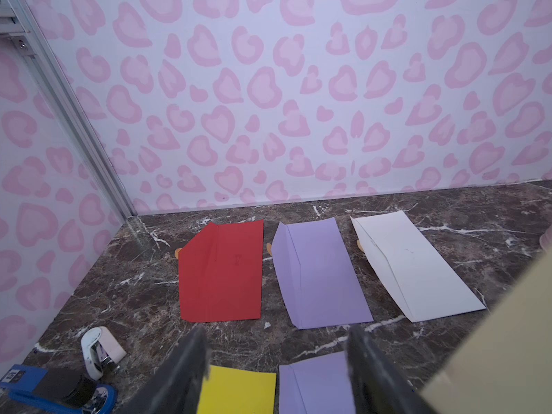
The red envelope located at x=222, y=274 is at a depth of forty-three centimetres.
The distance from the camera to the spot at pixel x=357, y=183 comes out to fifty-nine centimetres.
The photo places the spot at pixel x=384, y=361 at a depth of seven centimetres.
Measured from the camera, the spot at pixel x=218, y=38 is forty-two centimetres away.
